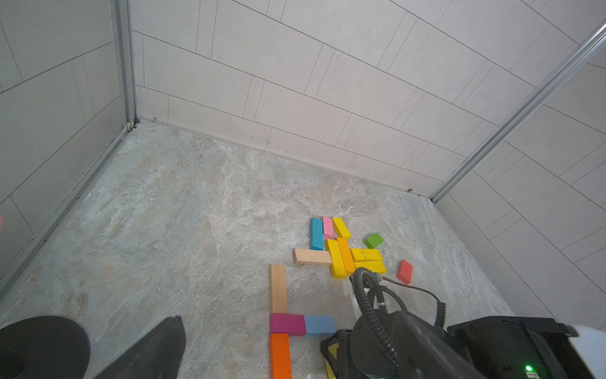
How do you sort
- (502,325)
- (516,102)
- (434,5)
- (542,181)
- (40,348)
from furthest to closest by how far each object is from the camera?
(516,102), (542,181), (434,5), (40,348), (502,325)

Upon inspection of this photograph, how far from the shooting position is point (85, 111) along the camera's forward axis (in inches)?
16.57

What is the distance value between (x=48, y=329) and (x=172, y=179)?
299 millimetres

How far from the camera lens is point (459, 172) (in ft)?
3.101

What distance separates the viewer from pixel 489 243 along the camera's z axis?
82.2 centimetres

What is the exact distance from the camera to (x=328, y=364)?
13.76 inches

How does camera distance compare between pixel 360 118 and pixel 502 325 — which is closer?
pixel 502 325

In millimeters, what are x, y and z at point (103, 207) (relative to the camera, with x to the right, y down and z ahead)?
(-355, 30, 378)

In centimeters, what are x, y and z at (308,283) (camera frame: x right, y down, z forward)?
(1.0, 17.6, 44.7)

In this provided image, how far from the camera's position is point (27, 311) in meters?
0.251

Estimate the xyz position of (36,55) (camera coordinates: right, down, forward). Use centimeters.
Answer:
(-37.9, -17.9, 30.3)

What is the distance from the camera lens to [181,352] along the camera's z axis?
0.086 m

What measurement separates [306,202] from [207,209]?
26.2 cm

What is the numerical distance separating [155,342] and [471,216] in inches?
41.98

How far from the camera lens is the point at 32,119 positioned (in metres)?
0.311

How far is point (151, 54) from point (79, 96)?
0.199m

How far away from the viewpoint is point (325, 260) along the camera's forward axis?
492 mm

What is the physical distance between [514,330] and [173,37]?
0.730 m

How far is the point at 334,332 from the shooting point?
0.392 meters

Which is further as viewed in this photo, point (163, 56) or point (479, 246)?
point (479, 246)

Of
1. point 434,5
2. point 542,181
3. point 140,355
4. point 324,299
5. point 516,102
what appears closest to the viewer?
point 140,355

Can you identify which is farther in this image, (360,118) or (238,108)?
(360,118)

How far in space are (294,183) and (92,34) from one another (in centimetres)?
51.5
